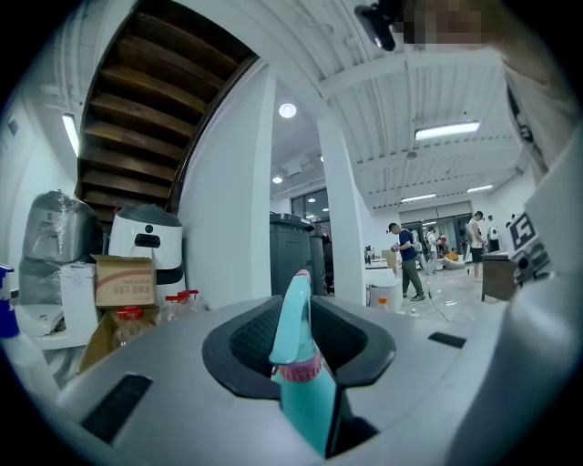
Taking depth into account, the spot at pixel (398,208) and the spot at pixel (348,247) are 519.9 cm apart.
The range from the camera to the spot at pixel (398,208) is 462.7 cm.
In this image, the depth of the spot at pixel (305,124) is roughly 295.9 cm.
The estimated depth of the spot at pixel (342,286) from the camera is 106.1 cm.
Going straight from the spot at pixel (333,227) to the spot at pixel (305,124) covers 323.5 cm.
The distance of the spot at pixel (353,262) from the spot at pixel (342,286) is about 21.9 cm.
